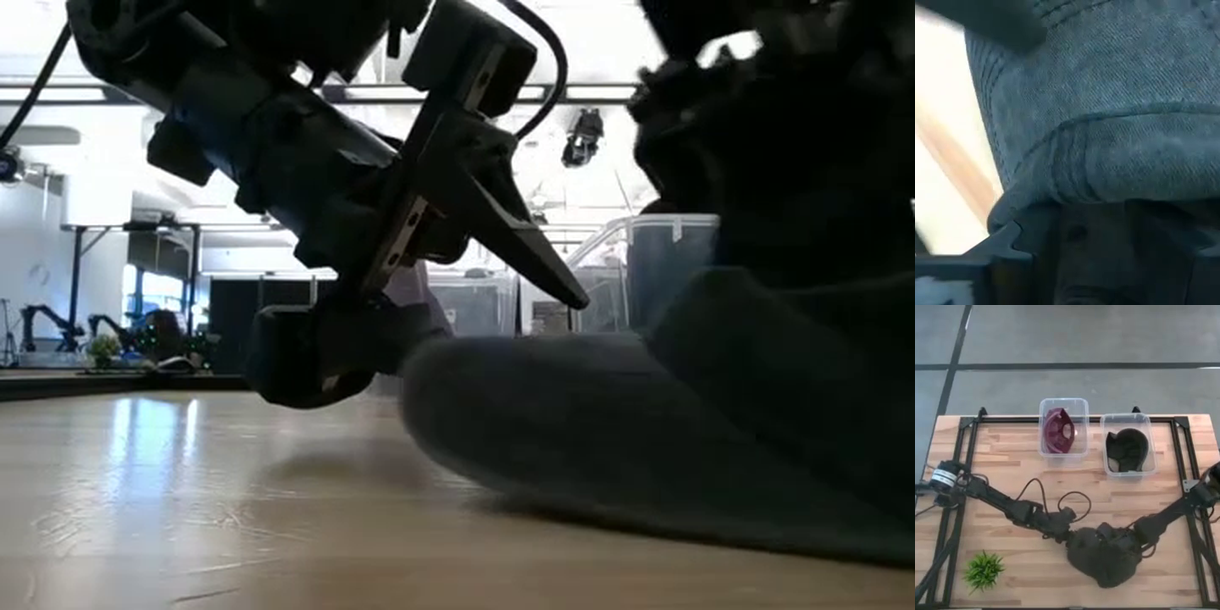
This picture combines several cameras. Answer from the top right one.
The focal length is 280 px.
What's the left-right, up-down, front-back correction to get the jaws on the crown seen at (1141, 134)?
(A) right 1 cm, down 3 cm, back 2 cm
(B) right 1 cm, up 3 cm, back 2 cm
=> B
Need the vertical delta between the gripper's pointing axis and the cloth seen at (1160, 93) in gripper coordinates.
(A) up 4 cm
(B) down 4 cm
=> A
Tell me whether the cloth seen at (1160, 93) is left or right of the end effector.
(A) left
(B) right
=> B
